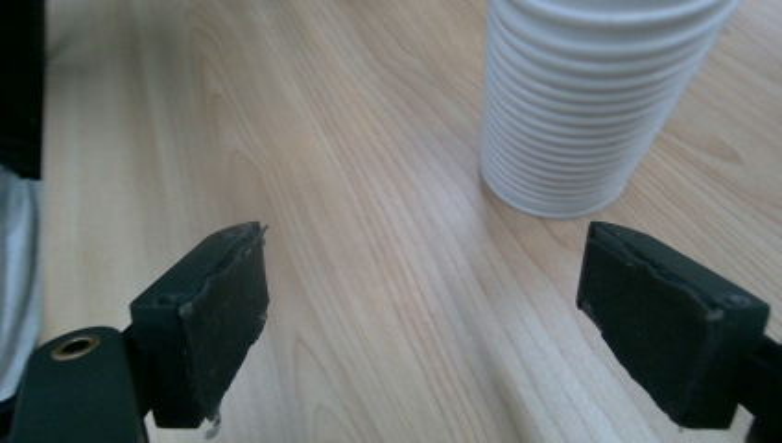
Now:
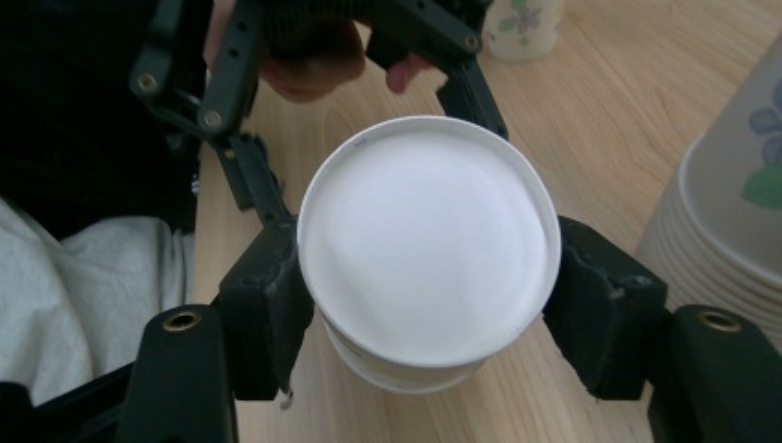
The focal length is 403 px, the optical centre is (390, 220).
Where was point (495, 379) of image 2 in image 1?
[367, 248]
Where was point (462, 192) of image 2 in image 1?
out of view
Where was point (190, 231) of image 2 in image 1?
[45, 176]
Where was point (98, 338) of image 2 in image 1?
out of view
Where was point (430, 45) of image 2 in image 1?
out of view
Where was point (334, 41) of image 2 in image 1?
out of view
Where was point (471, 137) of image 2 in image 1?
out of view
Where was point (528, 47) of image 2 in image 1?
out of view
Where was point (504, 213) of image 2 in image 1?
out of view
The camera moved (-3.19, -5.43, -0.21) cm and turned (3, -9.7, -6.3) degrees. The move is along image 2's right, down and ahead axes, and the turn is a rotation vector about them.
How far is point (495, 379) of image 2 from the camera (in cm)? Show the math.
In image 1: (367, 248)
Lens distortion: small
With the camera's turn undone = (367, 248) rotated by (-3, 9.7, 6.3) degrees = (431, 271)
Parallax in y = 271 - 379 = -108 px
Pixels from centre = 271 - 220 = 51 px
Depth = (focal length × move down - pixels from centre × move ahead) / parallax = (403 × (-5.43) - 51 × (-0.21)) / (-108) = (-2188.29 - (-10.71)) / (-108) = -2177.58 / (-108) = 20.2 cm
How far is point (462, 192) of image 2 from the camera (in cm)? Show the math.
In image 1: out of view, so can't triangulate
Depth ≈ 8.8 cm
